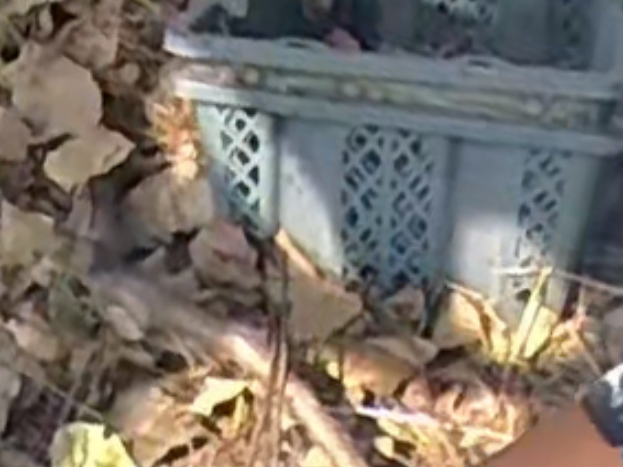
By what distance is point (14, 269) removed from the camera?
3.857 ft

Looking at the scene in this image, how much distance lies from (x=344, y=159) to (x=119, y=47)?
0.356m

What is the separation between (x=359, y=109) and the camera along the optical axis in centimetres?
106.8

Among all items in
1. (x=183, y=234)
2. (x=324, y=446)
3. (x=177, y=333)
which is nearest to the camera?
(x=324, y=446)

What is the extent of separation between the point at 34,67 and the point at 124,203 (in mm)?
181

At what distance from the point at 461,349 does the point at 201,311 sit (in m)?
0.213

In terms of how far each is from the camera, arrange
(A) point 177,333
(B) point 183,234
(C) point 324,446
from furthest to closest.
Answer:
(B) point 183,234
(A) point 177,333
(C) point 324,446

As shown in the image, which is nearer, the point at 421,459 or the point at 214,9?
the point at 421,459

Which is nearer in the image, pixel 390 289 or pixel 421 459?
pixel 421 459

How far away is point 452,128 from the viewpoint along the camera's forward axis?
105.3 cm

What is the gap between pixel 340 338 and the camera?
1121mm

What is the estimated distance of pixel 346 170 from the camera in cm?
111.2

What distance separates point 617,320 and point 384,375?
20.4cm

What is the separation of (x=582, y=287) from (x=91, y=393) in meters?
0.395

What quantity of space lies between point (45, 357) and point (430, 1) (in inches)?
24.68

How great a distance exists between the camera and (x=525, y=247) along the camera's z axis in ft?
3.619

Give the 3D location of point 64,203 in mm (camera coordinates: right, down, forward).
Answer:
(-224, -27, 1248)

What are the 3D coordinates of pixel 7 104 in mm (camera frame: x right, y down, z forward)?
(-300, -127, 1353)

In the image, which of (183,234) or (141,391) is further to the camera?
(183,234)

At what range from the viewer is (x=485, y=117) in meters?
1.040

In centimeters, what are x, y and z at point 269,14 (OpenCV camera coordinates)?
(-3.6, -19.1, 119.4)

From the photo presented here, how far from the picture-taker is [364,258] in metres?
1.159

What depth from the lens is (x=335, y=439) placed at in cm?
97.5
